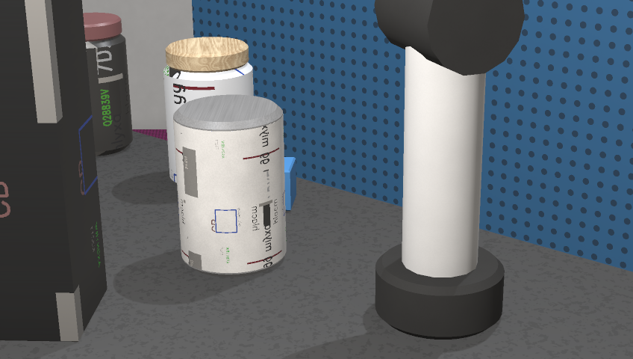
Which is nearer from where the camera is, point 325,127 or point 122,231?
point 122,231

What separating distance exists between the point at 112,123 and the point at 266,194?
298 mm

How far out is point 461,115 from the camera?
23.75 inches

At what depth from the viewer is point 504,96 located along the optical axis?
3.338 ft

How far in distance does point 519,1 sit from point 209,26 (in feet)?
2.364

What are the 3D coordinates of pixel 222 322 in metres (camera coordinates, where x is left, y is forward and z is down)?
(0.058, 0.660, 0.089)

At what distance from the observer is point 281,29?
3.881 feet

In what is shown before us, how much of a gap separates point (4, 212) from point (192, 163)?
0.438ft

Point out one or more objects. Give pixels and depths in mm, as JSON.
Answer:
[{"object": "can", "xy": [231, 184], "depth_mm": 695}]

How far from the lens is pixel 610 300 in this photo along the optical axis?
26.89 inches

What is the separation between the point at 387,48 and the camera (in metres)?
1.094

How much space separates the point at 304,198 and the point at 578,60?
11.45 inches

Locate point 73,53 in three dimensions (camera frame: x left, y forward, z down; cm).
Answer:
(14.3, 62.3, -7.4)

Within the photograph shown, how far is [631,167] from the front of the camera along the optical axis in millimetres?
952

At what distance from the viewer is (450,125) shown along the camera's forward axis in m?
0.604

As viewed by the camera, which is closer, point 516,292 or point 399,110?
point 516,292

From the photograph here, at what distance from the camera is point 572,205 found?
3.284ft

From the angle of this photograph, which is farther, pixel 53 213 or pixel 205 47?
pixel 205 47
